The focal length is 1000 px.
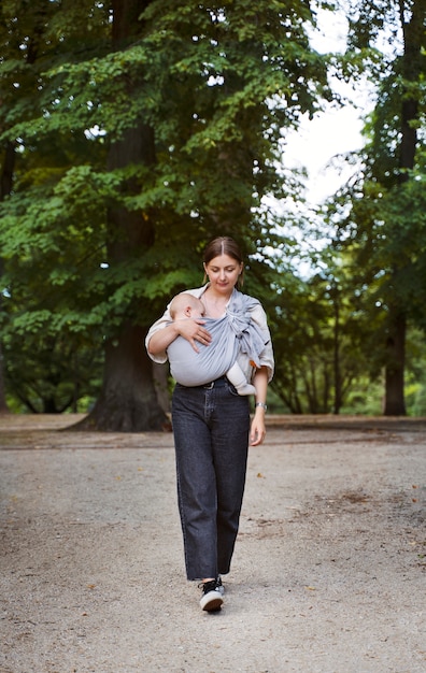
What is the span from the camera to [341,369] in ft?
114

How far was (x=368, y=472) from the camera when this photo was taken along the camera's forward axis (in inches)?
417

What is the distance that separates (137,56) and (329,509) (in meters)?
8.64

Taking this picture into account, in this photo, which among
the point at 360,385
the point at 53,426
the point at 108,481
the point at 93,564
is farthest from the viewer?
the point at 360,385

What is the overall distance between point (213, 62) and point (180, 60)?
0.92 m

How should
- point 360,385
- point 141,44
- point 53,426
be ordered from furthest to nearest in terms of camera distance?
point 360,385 > point 53,426 > point 141,44

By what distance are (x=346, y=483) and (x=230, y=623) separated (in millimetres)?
5223

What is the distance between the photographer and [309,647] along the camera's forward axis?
4.16 m

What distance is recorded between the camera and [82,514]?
801cm

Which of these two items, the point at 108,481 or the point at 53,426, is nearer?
the point at 108,481

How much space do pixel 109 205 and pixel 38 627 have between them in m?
12.7

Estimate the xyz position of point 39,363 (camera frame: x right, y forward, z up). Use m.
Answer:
(-5.99, 34.34, -0.95)

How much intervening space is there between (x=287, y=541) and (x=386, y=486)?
9.64 ft

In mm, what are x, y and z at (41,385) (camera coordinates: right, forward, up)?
(-6025, 35000, -1719)

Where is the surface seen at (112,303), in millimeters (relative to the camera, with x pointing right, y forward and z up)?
(-1657, 16422, 541)

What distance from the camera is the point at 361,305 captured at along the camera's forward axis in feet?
90.5

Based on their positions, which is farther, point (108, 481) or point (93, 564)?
point (108, 481)

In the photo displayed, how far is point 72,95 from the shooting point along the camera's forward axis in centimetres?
1589

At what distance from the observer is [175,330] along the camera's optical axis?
490 cm

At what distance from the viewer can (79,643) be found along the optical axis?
430 centimetres

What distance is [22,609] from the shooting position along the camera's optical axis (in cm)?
492

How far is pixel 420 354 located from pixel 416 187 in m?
14.7

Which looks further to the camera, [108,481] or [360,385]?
[360,385]
